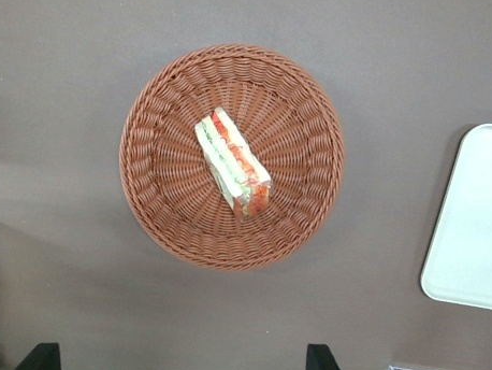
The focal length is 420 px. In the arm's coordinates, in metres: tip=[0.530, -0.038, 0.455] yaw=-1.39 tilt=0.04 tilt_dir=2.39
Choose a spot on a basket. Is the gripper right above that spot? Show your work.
Basket: pixel (161, 184)
Where the gripper would land: (216, 195)
Error right in the picture: about -0.078 m
Error up in the picture: about 0.017 m
Picture right, in the arm's axes = (cos(yaw), sin(yaw)) = (cos(-1.39), sin(-1.39)) = (0.180, -0.984)
Picture up, in the arm's axes = (-sin(yaw), cos(yaw)) = (0.984, 0.180)
Move = error right * picture right + error up * picture up = -0.078 * (0.180, -0.984) + 0.017 * (0.984, 0.180) = (0.003, 0.080) m
Goal = tip + move = (0.530, -0.038) + (0.003, 0.080) = (0.533, 0.042) m
Distance to move = sqrt(0.003^2 + 0.080^2) = 0.080 m
Lined up (within 0.02 m)? 0.080 >= 0.02, so no
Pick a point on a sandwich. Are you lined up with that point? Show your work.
Sandwich: pixel (233, 165)
Where the gripper would land: (216, 195)
Error right in the picture: about 0.023 m
Error up in the picture: about 0.050 m
Picture right, in the arm's axes = (cos(yaw), sin(yaw)) = (cos(-1.39), sin(-1.39)) = (0.180, -0.984)
Picture up, in the arm's axes = (-sin(yaw), cos(yaw)) = (0.984, 0.180)
Move = error right * picture right + error up * picture up = 0.023 * (0.180, -0.984) + 0.050 * (0.984, 0.180) = (0.053, -0.014) m
Goal = tip + move = (0.530, -0.038) + (0.053, -0.014) = (0.583, -0.052) m
Distance to move = sqrt(0.053^2 + (-0.014)^2) = 0.055 m
Lined up (within 0.02 m)? 0.055 >= 0.02, so no
